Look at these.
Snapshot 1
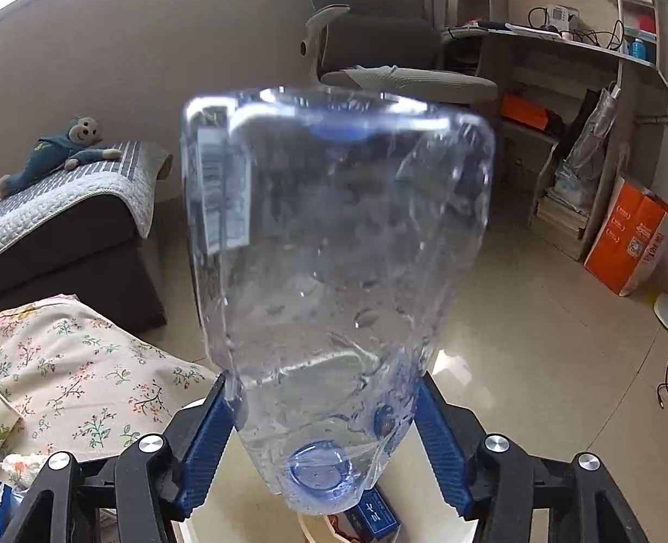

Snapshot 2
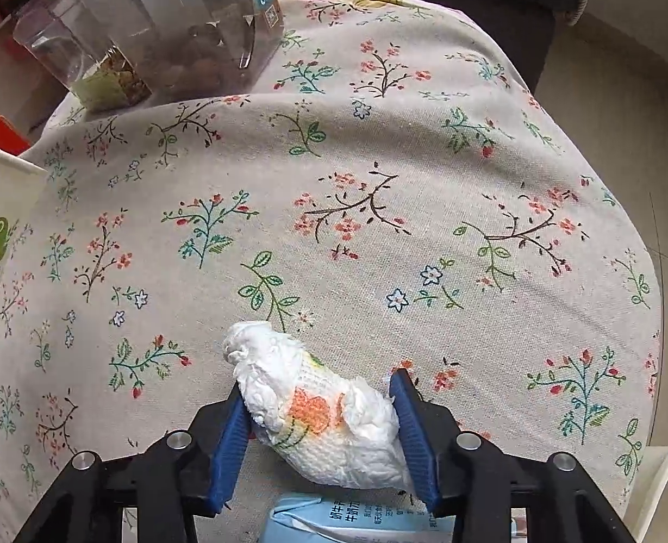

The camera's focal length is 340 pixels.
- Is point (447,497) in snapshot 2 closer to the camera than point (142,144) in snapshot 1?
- yep
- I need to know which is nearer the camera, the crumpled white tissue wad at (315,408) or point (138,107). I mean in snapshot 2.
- the crumpled white tissue wad at (315,408)
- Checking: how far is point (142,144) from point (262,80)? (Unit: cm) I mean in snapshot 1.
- about 50.9 cm
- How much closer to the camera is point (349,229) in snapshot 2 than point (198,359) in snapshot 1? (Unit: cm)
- 49.8 cm
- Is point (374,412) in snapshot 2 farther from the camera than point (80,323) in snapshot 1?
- nope
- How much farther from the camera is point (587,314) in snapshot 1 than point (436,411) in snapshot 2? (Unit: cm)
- 61.4 cm
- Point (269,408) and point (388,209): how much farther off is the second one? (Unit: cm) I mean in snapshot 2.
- about 6.2 cm
